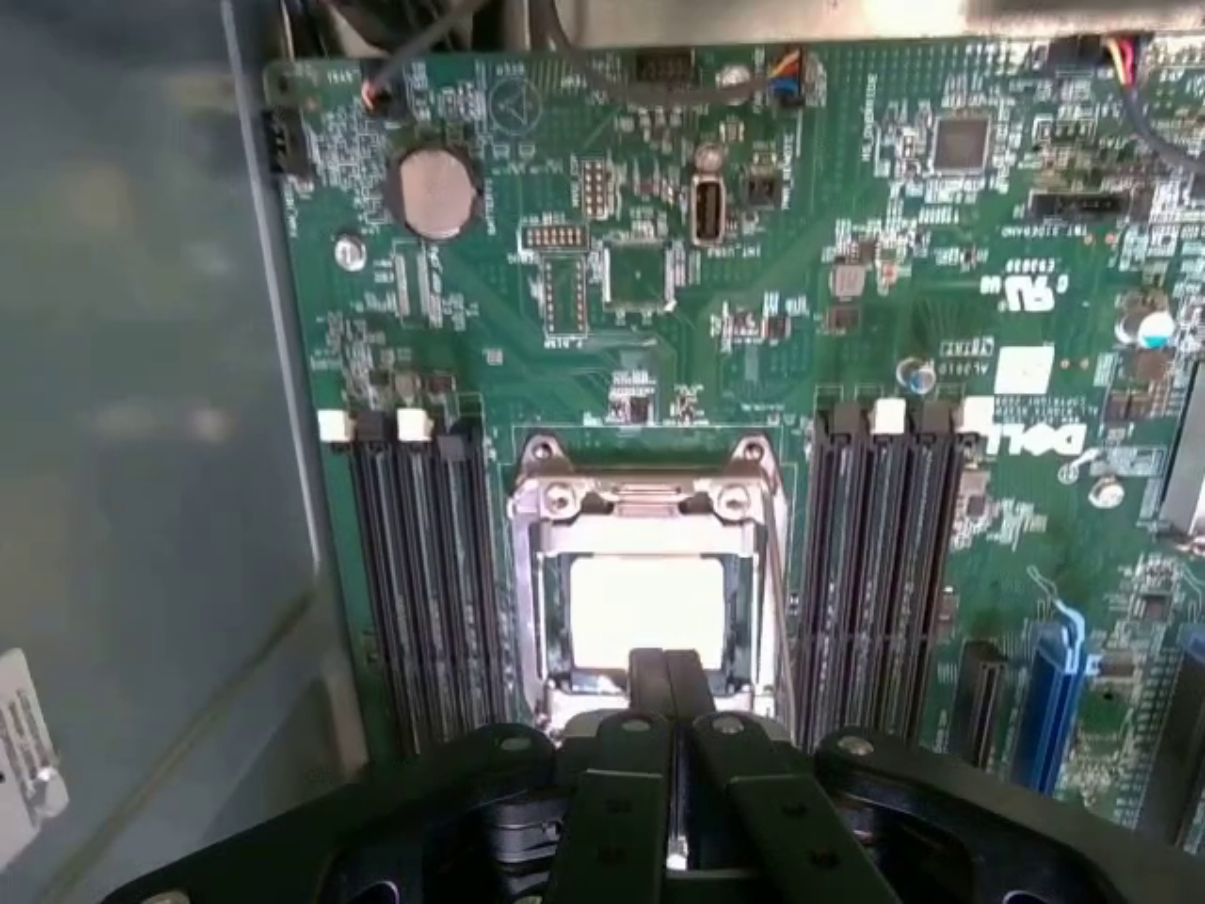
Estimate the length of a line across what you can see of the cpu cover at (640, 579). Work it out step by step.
True size ~ 7.5 cm
Edges: (514, 582), (783, 577)
Apparent size = sqrt((783 - 514)**2 + (582 - 577)**2) = 269 px
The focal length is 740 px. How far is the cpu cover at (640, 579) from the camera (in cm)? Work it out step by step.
Depth = focal length * true size / apparent size = 740 * 7.5 / 269 = 20.6 cm
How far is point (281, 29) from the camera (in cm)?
17.6
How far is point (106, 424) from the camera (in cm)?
12.8
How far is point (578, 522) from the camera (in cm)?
19.9
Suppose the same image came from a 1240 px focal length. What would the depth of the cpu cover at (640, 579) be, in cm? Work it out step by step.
Depth = focal length * true size / apparent size = 1240 * 7.5 / 269 = 34.6 cm
